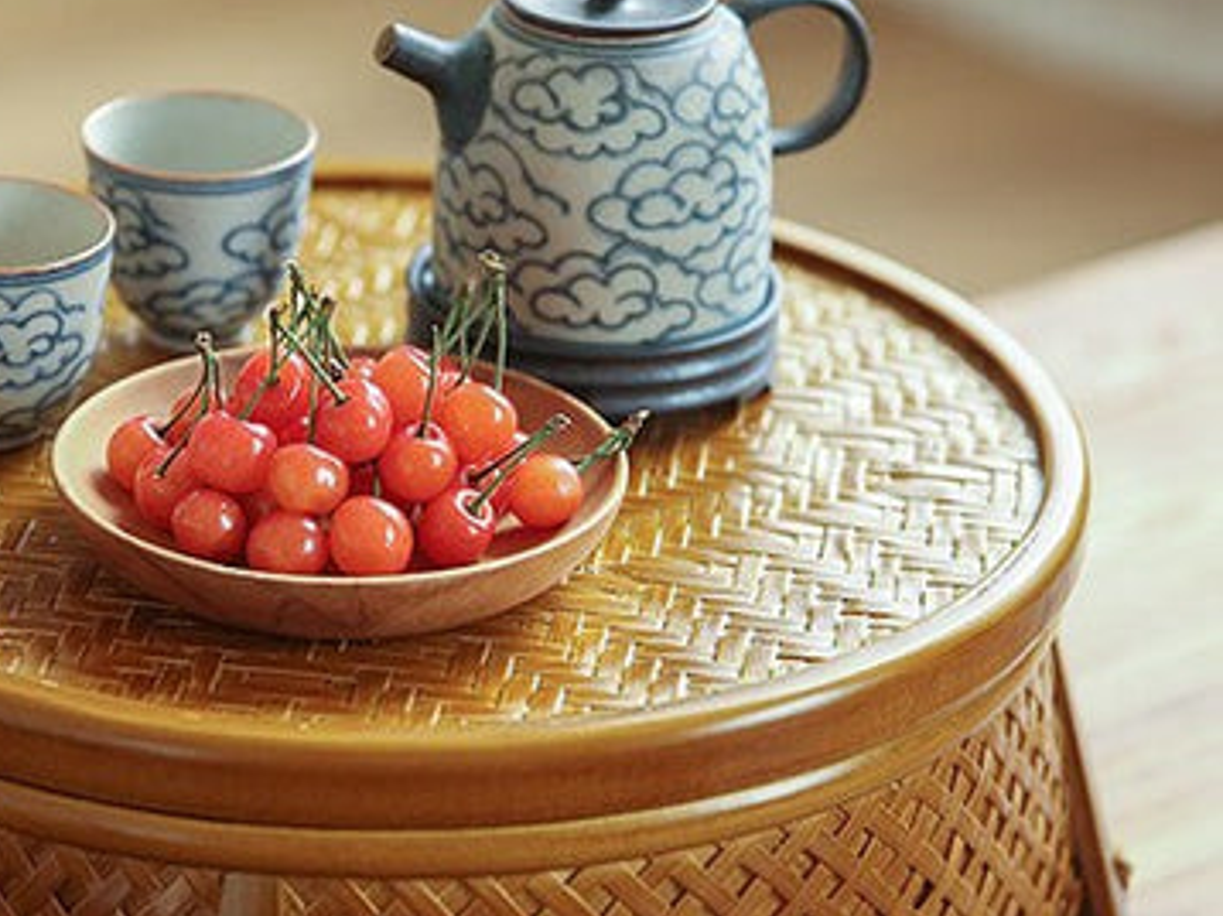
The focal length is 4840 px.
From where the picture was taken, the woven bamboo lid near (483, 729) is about 1159 mm away.
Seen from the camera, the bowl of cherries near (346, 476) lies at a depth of 1202 mm.
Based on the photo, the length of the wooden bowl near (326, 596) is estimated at 129 mm.
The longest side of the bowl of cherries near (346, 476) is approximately 142 mm.
